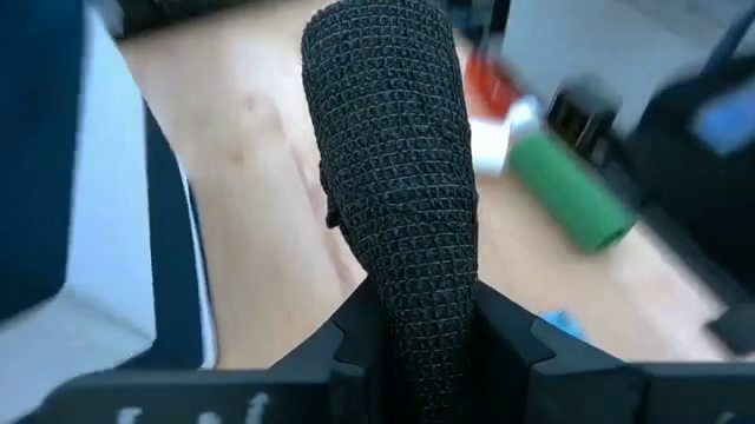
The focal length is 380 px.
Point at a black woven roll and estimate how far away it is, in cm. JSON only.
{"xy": [381, 75], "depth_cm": 7.9}
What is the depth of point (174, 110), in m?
0.41
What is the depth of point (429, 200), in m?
0.08
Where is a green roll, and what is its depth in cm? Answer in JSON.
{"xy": [588, 212], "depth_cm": 26.7}
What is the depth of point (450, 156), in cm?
8.2
